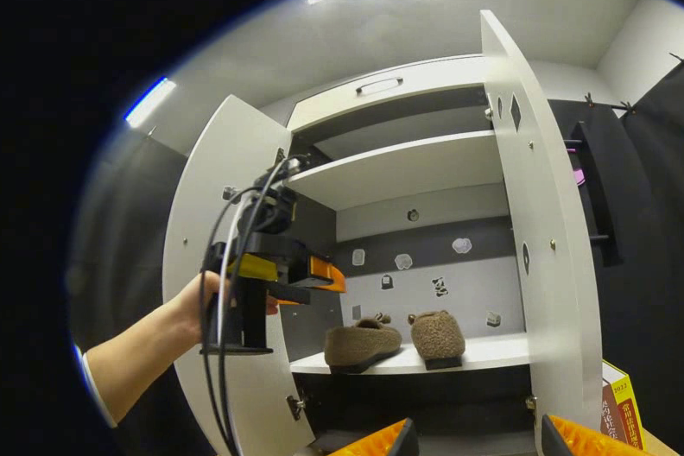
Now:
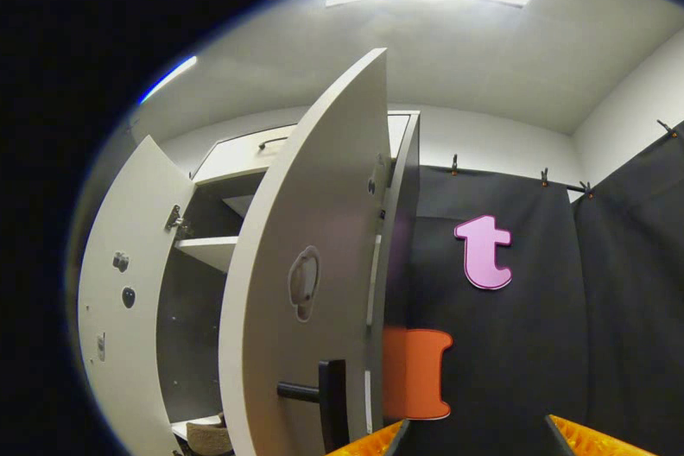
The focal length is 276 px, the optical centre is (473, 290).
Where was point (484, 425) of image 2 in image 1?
hidden
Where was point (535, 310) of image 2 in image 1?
[614, 204]
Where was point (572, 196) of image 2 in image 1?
[617, 113]
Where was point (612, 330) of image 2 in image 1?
[681, 217]
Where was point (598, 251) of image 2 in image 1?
[652, 154]
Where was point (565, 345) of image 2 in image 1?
[644, 234]
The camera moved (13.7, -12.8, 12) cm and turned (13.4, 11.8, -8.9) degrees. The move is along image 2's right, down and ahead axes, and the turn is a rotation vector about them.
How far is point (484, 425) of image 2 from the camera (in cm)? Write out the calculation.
Match in image 1: hidden, so can't triangulate
Estimated depth ≈ 69.5 cm
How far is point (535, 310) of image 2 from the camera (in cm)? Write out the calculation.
Match in image 1: (614, 204)
Lens distortion: too large to triangulate
Estimated depth ≈ 81.8 cm
